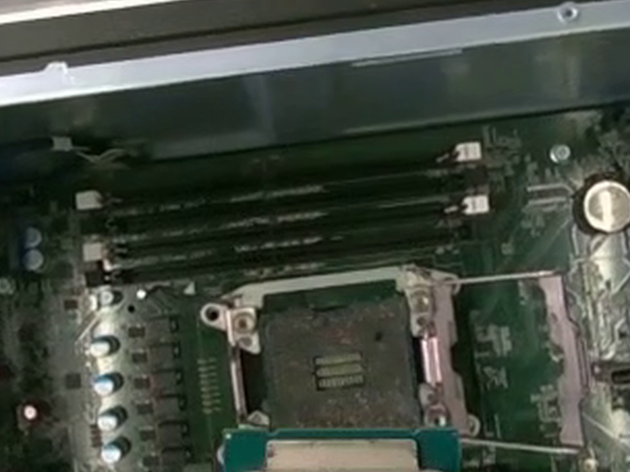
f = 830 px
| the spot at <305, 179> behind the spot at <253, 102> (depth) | 6cm |
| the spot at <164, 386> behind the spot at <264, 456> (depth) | 16cm |
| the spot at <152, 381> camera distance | 32cm |
